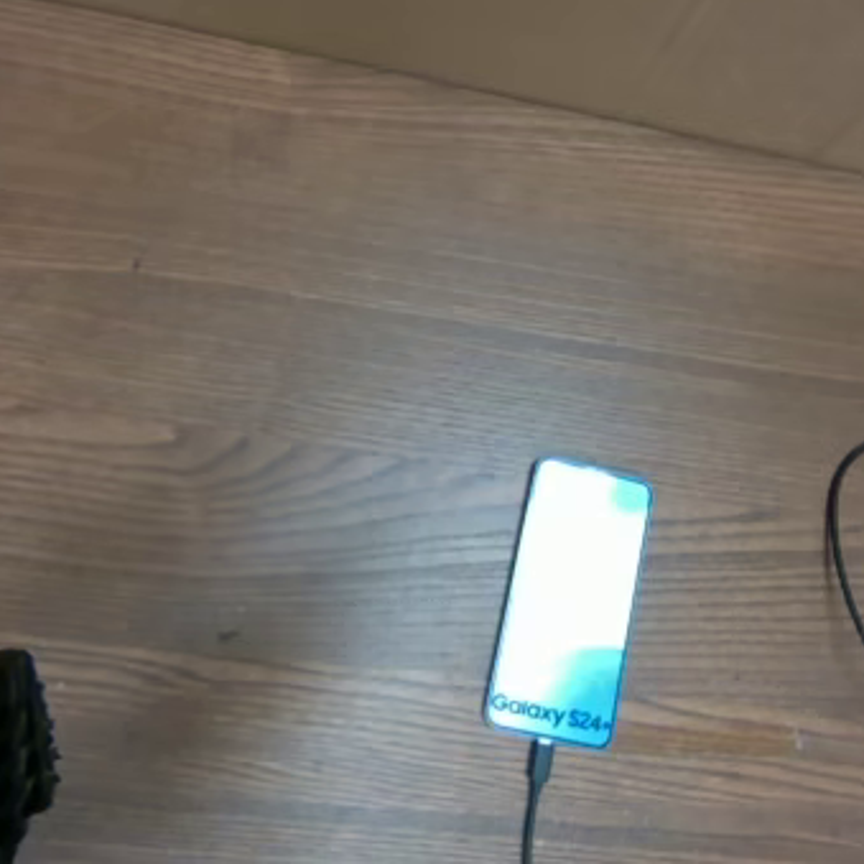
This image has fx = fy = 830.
Distance between end-effector fingertips and the phone in inches?
=> 16.1
